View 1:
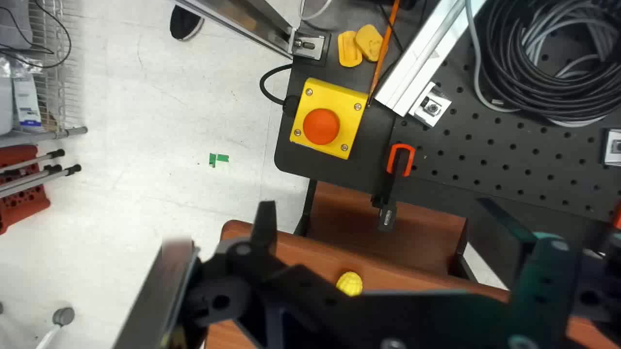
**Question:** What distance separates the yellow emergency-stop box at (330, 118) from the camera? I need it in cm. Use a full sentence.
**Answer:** In camera coordinates, the yellow emergency-stop box at (330, 118) has a depth of 44 centimetres.

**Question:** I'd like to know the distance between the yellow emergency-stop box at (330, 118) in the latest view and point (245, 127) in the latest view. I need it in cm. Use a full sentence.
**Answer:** The yellow emergency-stop box at (330, 118) in the latest view and point (245, 127) in the latest view are 82 centimetres apart.

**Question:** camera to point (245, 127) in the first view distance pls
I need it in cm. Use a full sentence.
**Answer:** From where the picture was taken, point (245, 127) in the first view is about 122 centimetres away.

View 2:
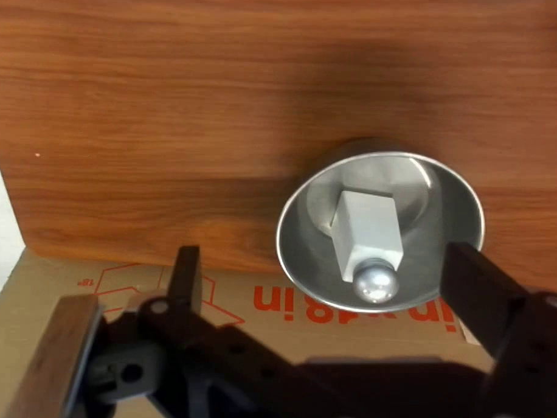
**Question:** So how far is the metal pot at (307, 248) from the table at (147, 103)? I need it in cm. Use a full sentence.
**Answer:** The table at (147, 103) lies at a distance from the metal pot at (307, 248) of about 14 centimetres.

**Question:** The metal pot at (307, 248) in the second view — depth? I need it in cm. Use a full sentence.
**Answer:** The metal pot at (307, 248) in the second view is at a depth of 31 centimetres.

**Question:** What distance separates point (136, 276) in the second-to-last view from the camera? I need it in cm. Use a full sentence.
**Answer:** From the lens, point (136, 276) in the second-to-last view is about 147 centimetres away.

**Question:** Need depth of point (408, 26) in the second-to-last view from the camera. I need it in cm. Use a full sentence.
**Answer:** Looking through the camera, point (408, 26) in the second-to-last view is about 43 centimetres away.

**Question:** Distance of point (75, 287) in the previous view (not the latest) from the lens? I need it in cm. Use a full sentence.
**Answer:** In camera coordinates, point (75, 287) in the previous view (not the latest) has a depth of 154 centimetres.

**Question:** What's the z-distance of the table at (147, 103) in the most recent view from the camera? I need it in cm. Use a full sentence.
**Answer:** The distance from the camera to the table at (147, 103) in the most recent view is 28 centimetres.

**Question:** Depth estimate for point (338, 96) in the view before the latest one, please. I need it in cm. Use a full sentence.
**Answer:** In camera coordinates, point (338, 96) in the view before the latest one has a depth of 44 centimetres.

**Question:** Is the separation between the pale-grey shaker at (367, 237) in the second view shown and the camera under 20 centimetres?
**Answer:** nope

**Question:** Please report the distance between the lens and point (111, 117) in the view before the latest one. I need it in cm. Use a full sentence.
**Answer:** Seen from the camera, point (111, 117) in the view before the latest one lies at a depth of 131 centimetres.

